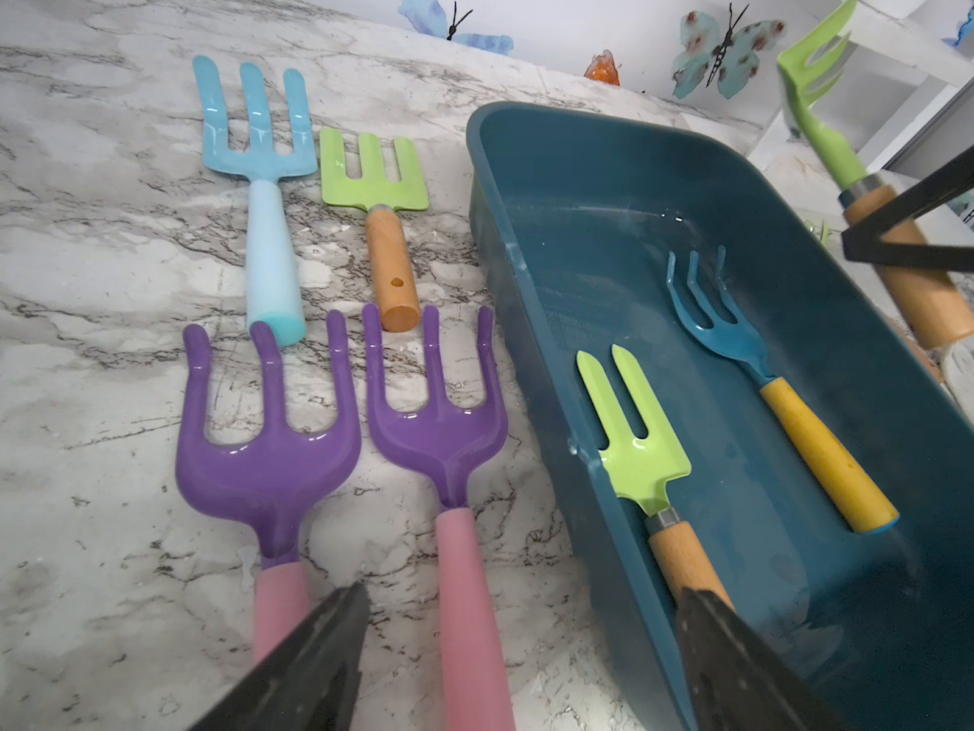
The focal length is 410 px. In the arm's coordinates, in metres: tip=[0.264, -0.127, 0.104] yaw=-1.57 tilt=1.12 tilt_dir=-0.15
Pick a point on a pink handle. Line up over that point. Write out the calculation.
Pink handle: pixel (467, 620)
Going straight down, the gripper lands at: (463, 637)
Offset right in the picture ≈ 0.002 m
Offset up in the picture ≈ 0.006 m
Picture right, in the arm's axes = (cos(yaw), sin(yaw)) = (cos(-1.57), sin(-1.57)) = (0.001, -1.000)
Picture up, in the arm's axes = (-sin(yaw), cos(yaw)) = (1.000, 0.001)
Move = offset right * picture right + offset up * picture up = 0.002 * (0.001, -1.000) + 0.006 * (1.000, 0.001) = (0.006, -0.002) m
Target = tip + move = (0.264, -0.127) + (0.006, -0.002) = (0.270, -0.129) m
Distance to move = sqrt(0.006^2 + (-0.002)^2) = 0.006 m
Lined up before the move (within 0.02 m)? 0.006 < 0.02, so yes
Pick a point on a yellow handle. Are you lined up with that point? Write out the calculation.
Yellow handle: pixel (869, 511)
Going straight down, the gripper lands at: (463, 637)
Offset right in the picture ≈ 0.228 m
Offset up in the picture ≈ 0.062 m
Picture right, in the arm's axes = (cos(yaw), sin(yaw)) = (cos(-1.57), sin(-1.57)) = (0.001, -1.000)
Picture up, in the arm's axes = (-sin(yaw), cos(yaw)) = (1.000, 0.001)
Move = offset right * picture right + offset up * picture up = 0.228 * (0.001, -1.000) + 0.062 * (1.000, 0.001) = (0.062, -0.228) m
Target = tip + move = (0.264, -0.127) + (0.062, -0.228) = (0.326, -0.355) m
Distance to move = sqrt(0.062^2 + (-0.228)^2) = 0.236 m
Lined up (within 0.02 m)? 0.236 >= 0.02, so no
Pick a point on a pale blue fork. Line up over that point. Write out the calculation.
Pale blue fork: pixel (273, 275)
Going straight down, the gripper lands at: (463, 637)
Offset right in the picture ≈ -0.109 m
Offset up in the picture ≈ 0.142 m
Picture right, in the arm's axes = (cos(yaw), sin(yaw)) = (cos(-1.57), sin(-1.57)) = (0.001, -1.000)
Picture up, in the arm's axes = (-sin(yaw), cos(yaw)) = (1.000, 0.001)
Move = offset right * picture right + offset up * picture up = -0.109 * (0.001, -1.000) + 0.142 * (1.000, 0.001) = (0.142, 0.109) m
Target = tip + move = (0.264, -0.127) + (0.142, 0.109) = (0.406, -0.018) m
Distance to move = sqrt(0.142^2 + 0.109^2) = 0.179 m
Lined up before the move (within 0.02 m)? 0.179 >= 0.02, so no
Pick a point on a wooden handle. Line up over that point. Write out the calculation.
Wooden handle: pixel (394, 285)
Going straight down, the gripper lands at: (463, 637)
Offset right in the picture ≈ -0.052 m
Offset up in the picture ≈ 0.155 m
Picture right, in the arm's axes = (cos(yaw), sin(yaw)) = (cos(-1.57), sin(-1.57)) = (0.001, -1.000)
Picture up, in the arm's axes = (-sin(yaw), cos(yaw)) = (1.000, 0.001)
Move = offset right * picture right + offset up * picture up = -0.052 * (0.001, -1.000) + 0.155 * (1.000, 0.001) = (0.155, 0.052) m
Target = tip + move = (0.264, -0.127) + (0.155, 0.052) = (0.419, -0.075) m
Distance to move = sqrt(0.155^2 + 0.052^2) = 0.163 m
Lined up before the move (within 0.02 m)? 0.163 >= 0.02, so no
